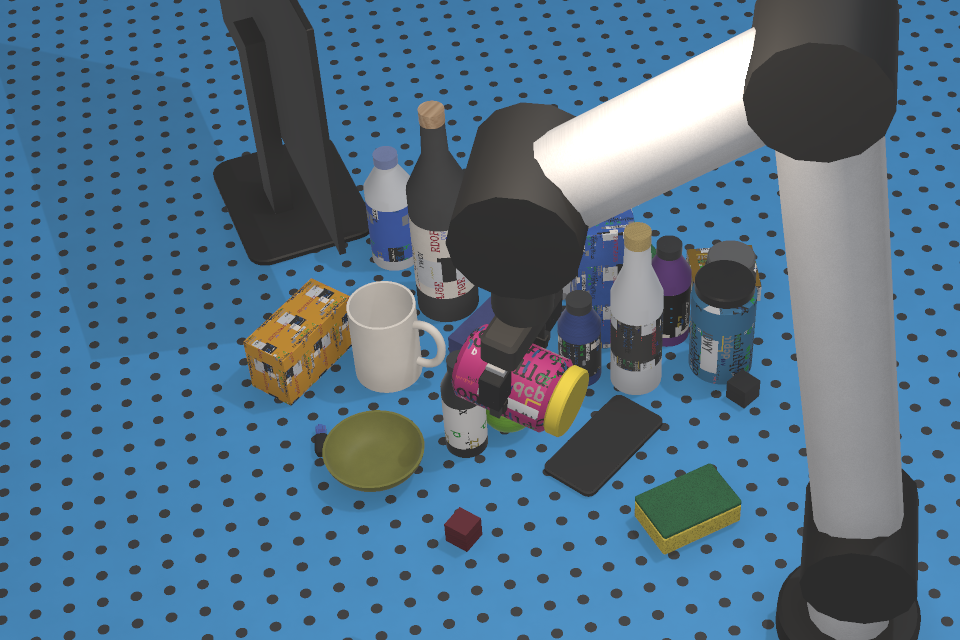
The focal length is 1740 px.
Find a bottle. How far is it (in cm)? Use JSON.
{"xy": [636, 317], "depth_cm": 194.9}
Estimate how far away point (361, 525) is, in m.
1.92
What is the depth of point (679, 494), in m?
1.89
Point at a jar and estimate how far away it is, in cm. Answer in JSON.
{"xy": [722, 321], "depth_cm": 196.3}
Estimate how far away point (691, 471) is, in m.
1.91
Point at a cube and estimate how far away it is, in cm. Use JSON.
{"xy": [743, 388], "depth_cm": 200.1}
